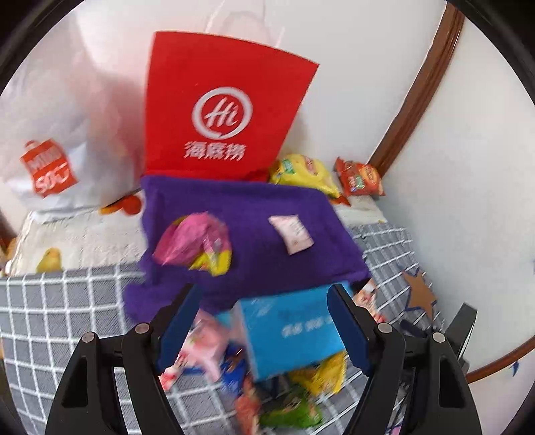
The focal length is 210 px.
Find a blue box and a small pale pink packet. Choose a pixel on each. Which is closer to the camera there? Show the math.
Blue box: pixel (291, 331), depth ≈ 19.6 cm
Small pale pink packet: pixel (292, 234), depth ≈ 34.0 cm
Compare the depths: 19.6 < 34.0
Answer: blue box
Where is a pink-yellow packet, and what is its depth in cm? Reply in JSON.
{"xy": [197, 244], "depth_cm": 23.1}
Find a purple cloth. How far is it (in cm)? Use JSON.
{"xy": [247, 228], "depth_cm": 33.9}
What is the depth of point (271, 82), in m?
0.231
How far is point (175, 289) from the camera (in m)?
0.211
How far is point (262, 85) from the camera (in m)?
0.233
